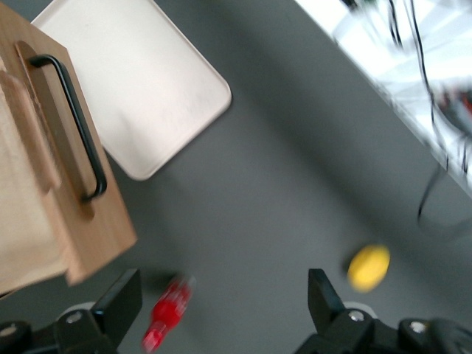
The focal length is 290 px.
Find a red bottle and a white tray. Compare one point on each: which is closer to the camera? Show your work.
Red bottle: at (166, 313), depth ≈ 46.8 cm
White tray: at (147, 88), depth ≈ 58.2 cm
Compare the depths: 46.8 < 58.2
Closer: red bottle
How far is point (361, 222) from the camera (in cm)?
58.5
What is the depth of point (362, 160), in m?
0.579
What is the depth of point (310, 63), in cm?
57.1
